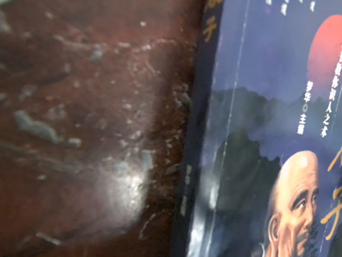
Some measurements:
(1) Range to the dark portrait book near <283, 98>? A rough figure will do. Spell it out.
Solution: four inches
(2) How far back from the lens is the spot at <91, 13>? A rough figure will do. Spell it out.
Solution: three inches
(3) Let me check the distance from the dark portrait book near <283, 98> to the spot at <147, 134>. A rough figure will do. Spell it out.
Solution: two inches
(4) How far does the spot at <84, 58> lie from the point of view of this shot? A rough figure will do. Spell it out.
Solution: three inches
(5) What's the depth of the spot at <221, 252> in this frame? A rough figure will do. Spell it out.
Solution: four inches
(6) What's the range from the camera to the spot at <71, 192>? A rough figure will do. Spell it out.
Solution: three inches
